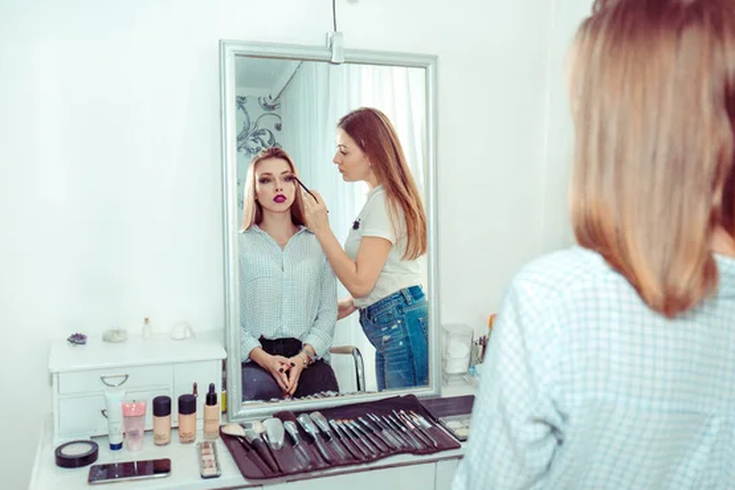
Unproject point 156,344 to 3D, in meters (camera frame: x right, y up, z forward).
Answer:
(-0.46, -0.22, 1.53)

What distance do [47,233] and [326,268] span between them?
613mm

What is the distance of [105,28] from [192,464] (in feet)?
3.07

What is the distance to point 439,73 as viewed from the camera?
70.3 inches

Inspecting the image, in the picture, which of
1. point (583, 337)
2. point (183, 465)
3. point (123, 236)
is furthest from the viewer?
point (123, 236)

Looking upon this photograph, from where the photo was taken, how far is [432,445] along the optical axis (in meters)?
1.41

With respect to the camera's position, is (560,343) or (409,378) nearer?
(560,343)

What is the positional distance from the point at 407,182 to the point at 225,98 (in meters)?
0.47

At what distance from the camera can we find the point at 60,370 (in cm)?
137

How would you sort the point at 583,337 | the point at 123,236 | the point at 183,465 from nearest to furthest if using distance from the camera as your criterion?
the point at 583,337 → the point at 183,465 → the point at 123,236

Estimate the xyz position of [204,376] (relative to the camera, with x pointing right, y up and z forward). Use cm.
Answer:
(-35, -28, 148)

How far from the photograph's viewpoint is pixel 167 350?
58.6 inches

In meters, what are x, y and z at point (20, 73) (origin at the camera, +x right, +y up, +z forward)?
(-0.73, 0.36, 1.47)

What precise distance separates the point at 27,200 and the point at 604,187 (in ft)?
4.19

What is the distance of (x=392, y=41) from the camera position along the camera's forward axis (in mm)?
1733

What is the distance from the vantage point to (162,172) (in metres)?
1.58

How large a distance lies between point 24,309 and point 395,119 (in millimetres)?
937

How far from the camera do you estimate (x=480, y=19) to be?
1808 mm

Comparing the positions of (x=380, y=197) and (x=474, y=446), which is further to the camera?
(x=380, y=197)

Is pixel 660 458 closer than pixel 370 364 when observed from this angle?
Yes

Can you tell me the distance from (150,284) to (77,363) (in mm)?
263

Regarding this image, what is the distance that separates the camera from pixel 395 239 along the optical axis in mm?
1692

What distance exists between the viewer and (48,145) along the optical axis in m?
1.50
